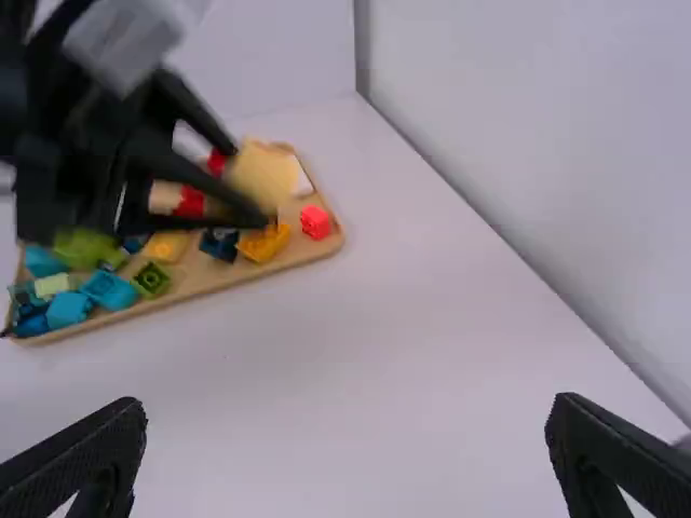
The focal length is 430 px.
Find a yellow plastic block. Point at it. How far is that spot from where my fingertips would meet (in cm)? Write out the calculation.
Where the fingertips would meet: pixel (349, 419), depth ≈ 9.5 cm
Yellow plastic block: pixel (262, 245), depth ≈ 49.6 cm
Ahead = object depth − fingertip depth = 49.6 − 9.5 = 40.1 cm
Right of the fingertips ≈ -9.9 cm
Down from the fingertips ≈ -5.7 cm
Total distance = √(ahead² + right² + down²) = √(40.1² + (-9.9)² + (-5.7)²) = 41.7 cm
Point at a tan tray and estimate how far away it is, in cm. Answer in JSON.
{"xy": [200, 274], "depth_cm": 49.5}
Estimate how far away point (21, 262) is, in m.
0.515
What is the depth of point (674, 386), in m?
0.383
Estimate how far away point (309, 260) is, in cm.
50.5
